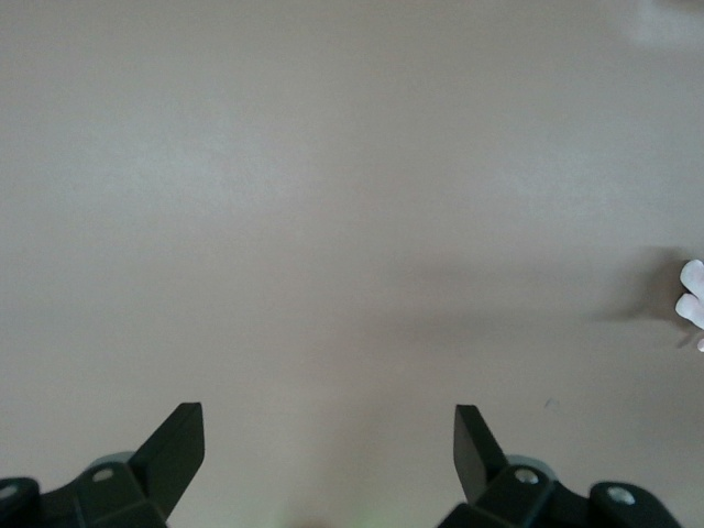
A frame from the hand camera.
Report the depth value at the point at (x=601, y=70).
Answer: Roughly 64.1cm.
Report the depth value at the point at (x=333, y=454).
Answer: Roughly 70.9cm.
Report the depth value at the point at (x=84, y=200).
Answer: Roughly 63.4cm.
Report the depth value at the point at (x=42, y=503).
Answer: Roughly 10.8cm.
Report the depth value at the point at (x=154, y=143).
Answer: Roughly 62.7cm.
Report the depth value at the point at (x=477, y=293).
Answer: Roughly 68.2cm.
